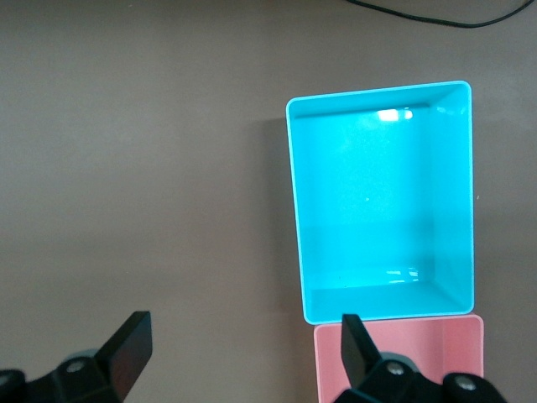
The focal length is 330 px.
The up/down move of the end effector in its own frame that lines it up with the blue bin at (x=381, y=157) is 91 mm up.
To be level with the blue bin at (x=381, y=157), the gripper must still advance 382 mm.
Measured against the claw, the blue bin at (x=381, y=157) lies right.
